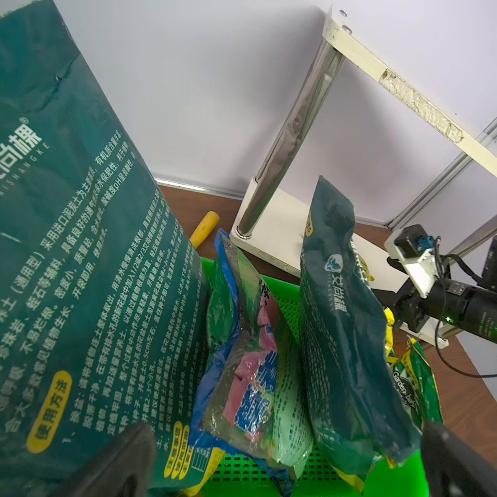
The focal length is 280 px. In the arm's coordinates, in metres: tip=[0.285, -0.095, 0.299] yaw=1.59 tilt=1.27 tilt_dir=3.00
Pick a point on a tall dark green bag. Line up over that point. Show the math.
Tall dark green bag: at (15, 258)
Where the gripper would land: (184, 485)
Gap right in the image: about -0.109 m
Gap up in the image: about 0.053 m
Image right, in the arm's axes = (cos(yaw), sin(yaw)) = (cos(1.59), sin(1.59)) = (-0.019, 1.000)
Image up, in the arm's axes = (-sin(yaw), cos(yaw)) = (-1.000, -0.019)
Move = gap right * image right + gap up * image up = -0.109 * (-0.019, 1.000) + 0.053 * (-1.000, -0.019) = (-0.051, -0.110) m
Goal = tip + move = (0.285, -0.095) + (-0.051, -0.110) = (0.234, -0.205) m
Length of the move = sqrt((-0.051)^2 + (-0.110)^2) = 0.121 m
Already lined up (within 0.02 m)? 0.121 >= 0.02, so no
